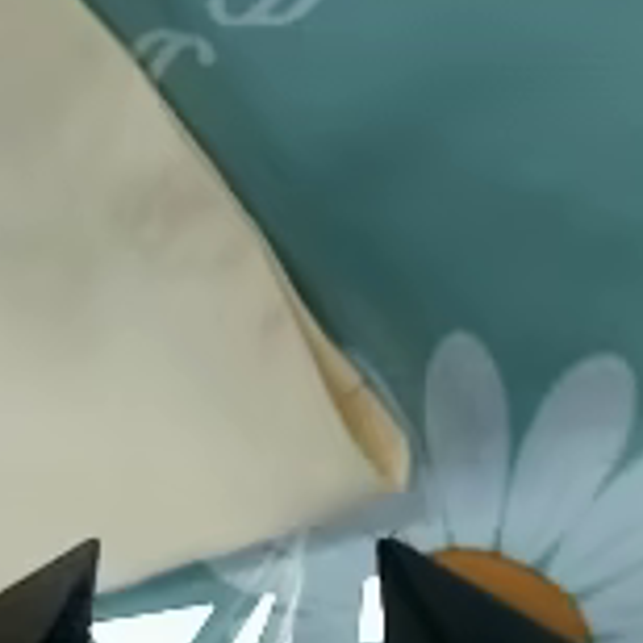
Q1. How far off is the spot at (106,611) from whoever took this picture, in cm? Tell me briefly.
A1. Seen from the camera, the spot at (106,611) lies at a depth of 23.2 cm.

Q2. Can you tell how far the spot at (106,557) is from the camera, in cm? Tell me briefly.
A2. Measured from the camera, the spot at (106,557) is 22.1 cm away.

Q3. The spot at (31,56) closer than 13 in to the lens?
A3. yes

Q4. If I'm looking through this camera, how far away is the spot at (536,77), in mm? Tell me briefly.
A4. The distance between the lens and the spot at (536,77) is 145 mm.

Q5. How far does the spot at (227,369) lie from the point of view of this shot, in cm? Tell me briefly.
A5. Seen from the camera, the spot at (227,369) lies at a depth of 18.5 cm.

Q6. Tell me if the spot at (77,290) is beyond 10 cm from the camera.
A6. yes

